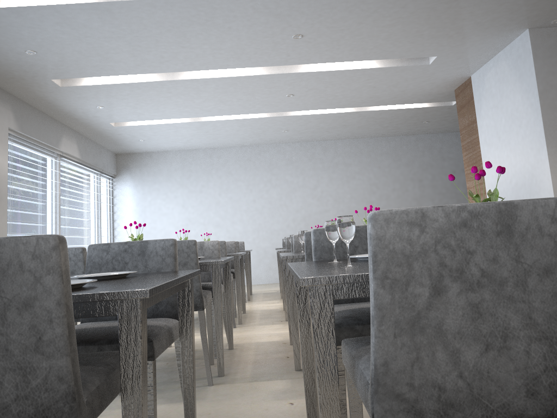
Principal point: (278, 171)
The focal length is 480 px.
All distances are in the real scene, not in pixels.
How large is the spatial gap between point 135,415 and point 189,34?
11.5 ft

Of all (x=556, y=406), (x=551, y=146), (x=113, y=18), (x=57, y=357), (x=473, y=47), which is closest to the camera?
(x=556, y=406)

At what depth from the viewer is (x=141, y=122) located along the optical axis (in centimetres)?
689

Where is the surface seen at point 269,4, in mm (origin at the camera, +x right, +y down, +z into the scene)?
(-68, -1266, 3658)

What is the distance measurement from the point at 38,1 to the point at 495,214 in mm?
3576

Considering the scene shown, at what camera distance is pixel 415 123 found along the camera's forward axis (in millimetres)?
8020

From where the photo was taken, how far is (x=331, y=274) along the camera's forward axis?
1081 mm

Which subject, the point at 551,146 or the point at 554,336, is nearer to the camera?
the point at 554,336

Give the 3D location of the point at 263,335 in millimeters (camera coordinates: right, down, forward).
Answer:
(-117, 1287, 3766)

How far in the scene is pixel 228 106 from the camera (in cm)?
626

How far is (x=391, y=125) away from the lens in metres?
8.01

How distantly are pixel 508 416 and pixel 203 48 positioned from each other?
401 cm

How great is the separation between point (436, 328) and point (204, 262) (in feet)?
6.56

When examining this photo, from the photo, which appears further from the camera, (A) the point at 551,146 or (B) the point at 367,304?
(A) the point at 551,146

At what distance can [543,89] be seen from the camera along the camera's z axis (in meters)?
4.36

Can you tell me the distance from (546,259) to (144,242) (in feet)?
5.02

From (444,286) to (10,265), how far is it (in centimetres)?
80

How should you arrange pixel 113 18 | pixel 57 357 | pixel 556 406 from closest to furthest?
pixel 556 406 → pixel 57 357 → pixel 113 18

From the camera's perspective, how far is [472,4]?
3889 mm

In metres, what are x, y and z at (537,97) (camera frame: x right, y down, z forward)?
(2.35, -0.67, 4.37)

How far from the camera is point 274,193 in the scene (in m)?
8.73

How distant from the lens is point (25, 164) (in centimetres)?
577

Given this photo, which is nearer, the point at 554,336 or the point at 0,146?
the point at 554,336
